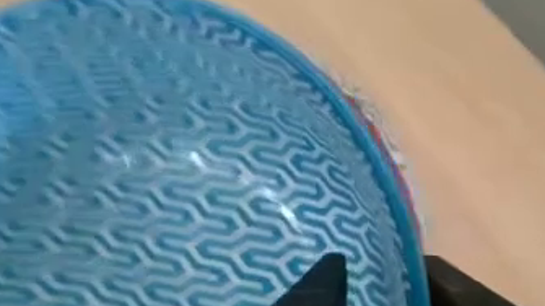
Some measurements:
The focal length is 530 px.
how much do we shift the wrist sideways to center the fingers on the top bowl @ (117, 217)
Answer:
Left: 7 centimeters.
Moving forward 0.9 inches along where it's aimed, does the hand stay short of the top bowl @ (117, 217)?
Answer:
Yes.
